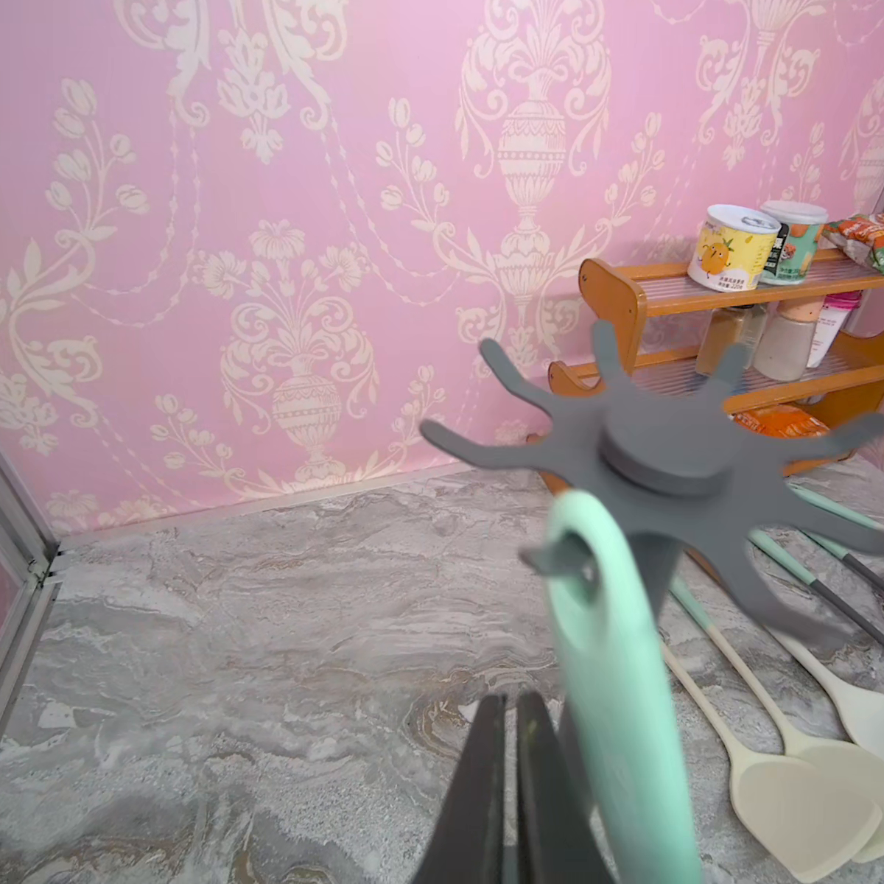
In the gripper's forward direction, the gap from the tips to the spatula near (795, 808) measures 158 millimeters.
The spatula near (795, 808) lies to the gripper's right.
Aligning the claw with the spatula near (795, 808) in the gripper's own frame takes 220 millimeters to the right and 329 millimeters down.
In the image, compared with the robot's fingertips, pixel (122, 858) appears lower.
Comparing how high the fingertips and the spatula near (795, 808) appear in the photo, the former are higher.
